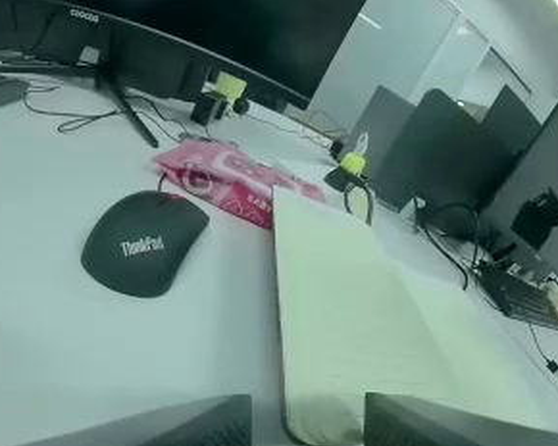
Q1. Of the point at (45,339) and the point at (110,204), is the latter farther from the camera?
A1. Yes.

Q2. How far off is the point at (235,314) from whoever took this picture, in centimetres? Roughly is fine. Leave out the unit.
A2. 17

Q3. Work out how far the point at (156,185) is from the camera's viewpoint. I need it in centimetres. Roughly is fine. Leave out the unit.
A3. 26

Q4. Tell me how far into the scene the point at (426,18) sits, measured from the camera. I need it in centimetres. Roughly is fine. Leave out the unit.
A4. 254

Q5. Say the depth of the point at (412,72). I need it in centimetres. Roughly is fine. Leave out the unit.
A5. 280

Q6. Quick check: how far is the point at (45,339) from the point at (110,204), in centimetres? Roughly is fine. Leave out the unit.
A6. 12

